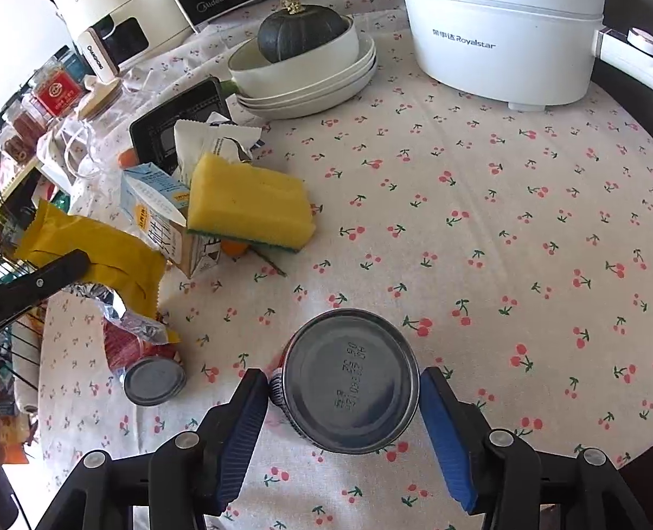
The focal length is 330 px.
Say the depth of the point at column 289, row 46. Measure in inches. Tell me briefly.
Roughly 11.6in.
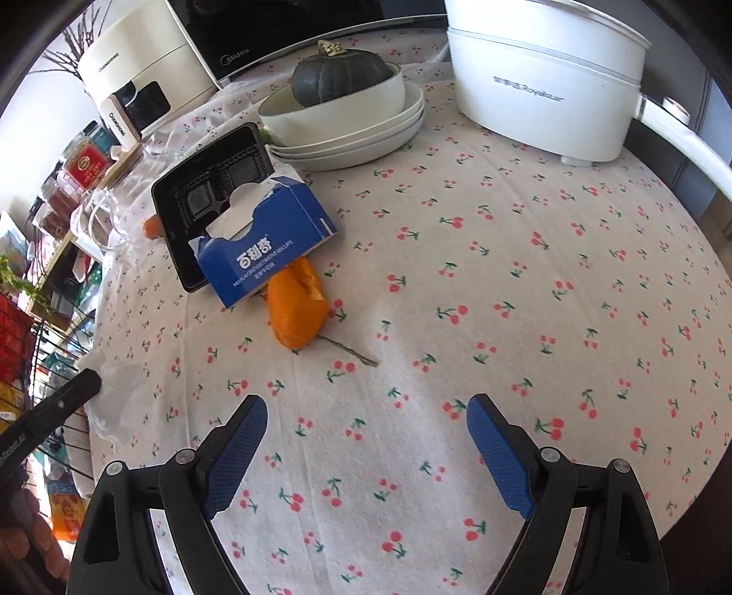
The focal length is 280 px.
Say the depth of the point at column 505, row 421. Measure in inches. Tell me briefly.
Roughly 3.5in.
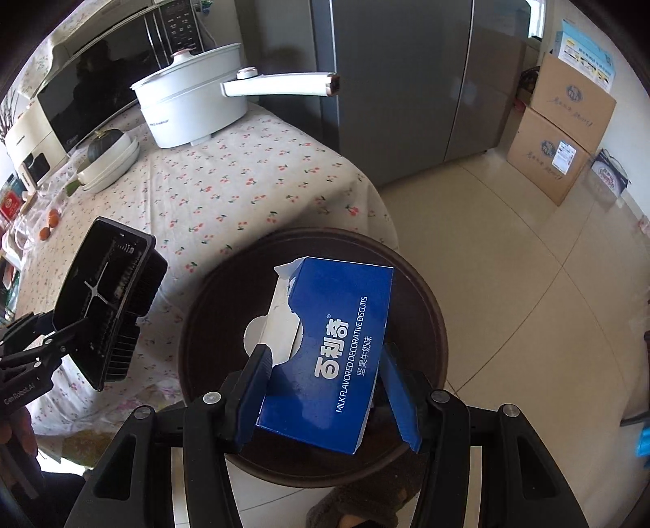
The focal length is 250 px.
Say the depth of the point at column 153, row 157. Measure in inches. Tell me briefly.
Roughly 14.9in.
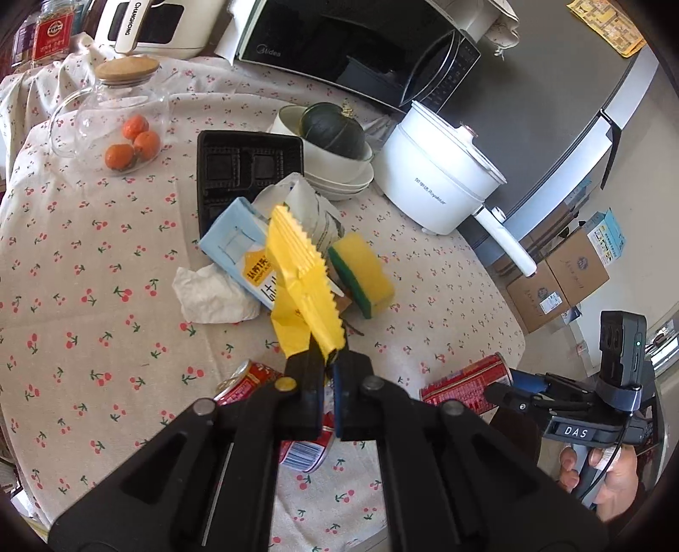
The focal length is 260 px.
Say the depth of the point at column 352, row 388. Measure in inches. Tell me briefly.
Roughly 3.1in.
